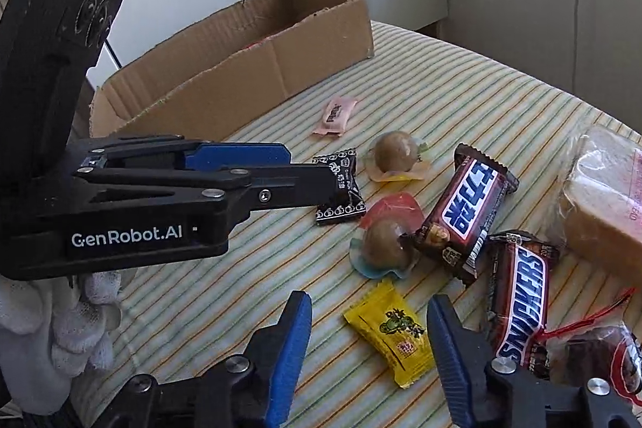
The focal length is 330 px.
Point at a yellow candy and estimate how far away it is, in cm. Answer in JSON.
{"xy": [391, 333], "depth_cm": 13.5}
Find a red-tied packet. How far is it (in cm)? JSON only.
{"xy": [611, 356], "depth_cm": 9.0}
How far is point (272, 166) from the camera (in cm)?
13.3
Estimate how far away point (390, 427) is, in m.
0.12
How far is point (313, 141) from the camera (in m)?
0.23
